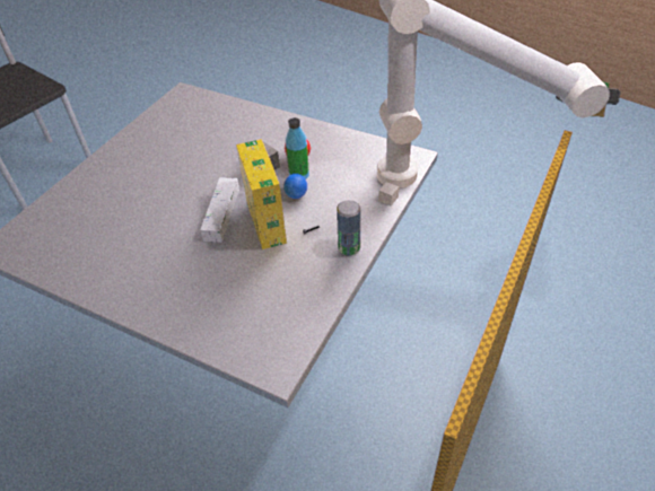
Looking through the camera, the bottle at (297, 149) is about 1.48m away.
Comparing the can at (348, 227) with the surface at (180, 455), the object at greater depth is the surface at (180, 455).
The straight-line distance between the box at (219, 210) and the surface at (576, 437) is 1.38m.
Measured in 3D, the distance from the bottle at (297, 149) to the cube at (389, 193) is 0.25m.
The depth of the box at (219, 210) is 1.44m.
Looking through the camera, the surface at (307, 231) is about 1.43m away.
